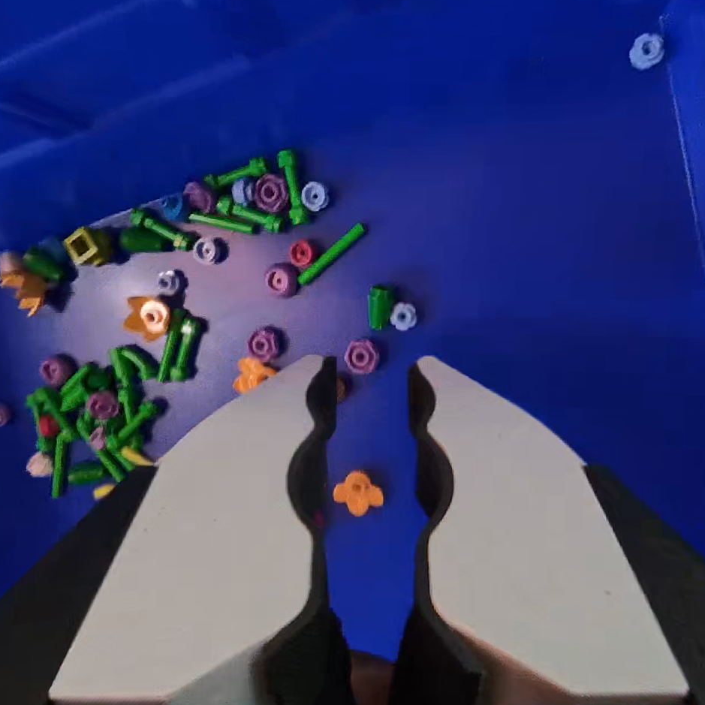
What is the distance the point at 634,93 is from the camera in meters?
0.153

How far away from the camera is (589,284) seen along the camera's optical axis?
0.161 meters

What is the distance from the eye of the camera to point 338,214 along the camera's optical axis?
17.5cm

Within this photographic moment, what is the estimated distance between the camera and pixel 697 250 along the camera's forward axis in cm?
15.5

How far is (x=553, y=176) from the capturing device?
160 mm

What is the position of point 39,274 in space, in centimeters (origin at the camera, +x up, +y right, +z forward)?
(2.3, -9.6, 19.4)

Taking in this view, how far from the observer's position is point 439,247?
0.169 m

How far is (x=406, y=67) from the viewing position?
14.6 centimetres

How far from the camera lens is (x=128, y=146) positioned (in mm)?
150

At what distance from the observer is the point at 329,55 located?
132 millimetres
